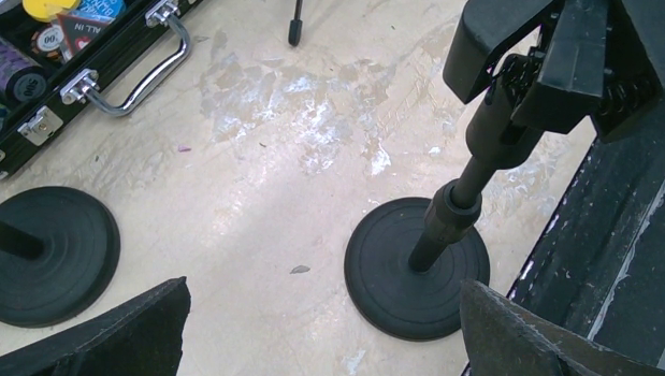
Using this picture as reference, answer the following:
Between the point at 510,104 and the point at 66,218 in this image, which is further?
the point at 66,218

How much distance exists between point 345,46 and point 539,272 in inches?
10.18

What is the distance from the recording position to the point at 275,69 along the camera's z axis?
42.4 cm

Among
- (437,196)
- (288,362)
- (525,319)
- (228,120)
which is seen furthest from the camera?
(228,120)

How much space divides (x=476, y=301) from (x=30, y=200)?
1.202 ft

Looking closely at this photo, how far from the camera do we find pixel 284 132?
1.309 ft

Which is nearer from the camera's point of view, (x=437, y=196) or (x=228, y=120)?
(x=437, y=196)

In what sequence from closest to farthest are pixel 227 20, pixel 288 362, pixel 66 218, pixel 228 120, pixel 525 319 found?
pixel 525 319 → pixel 288 362 → pixel 66 218 → pixel 228 120 → pixel 227 20

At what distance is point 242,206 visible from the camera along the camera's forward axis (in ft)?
1.229

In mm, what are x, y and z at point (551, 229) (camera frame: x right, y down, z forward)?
(174, 33, 359)

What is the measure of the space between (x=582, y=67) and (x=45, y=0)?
1.554 ft

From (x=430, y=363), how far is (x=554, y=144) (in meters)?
0.213

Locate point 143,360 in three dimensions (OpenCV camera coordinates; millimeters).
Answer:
(-46, 42, 112)

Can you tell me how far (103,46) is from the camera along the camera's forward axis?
0.391 meters

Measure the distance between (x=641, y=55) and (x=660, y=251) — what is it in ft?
1.063

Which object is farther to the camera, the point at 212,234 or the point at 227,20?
the point at 227,20

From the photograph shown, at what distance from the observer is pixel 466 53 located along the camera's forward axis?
106 mm

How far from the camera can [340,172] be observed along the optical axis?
1.260 ft

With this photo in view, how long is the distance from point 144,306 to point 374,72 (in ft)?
1.129

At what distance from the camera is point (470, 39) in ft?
0.333

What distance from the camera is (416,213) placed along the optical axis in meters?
0.359

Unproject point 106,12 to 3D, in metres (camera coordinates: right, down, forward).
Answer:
(-0.204, -0.159, 0.432)

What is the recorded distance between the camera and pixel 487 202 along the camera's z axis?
37.1 centimetres
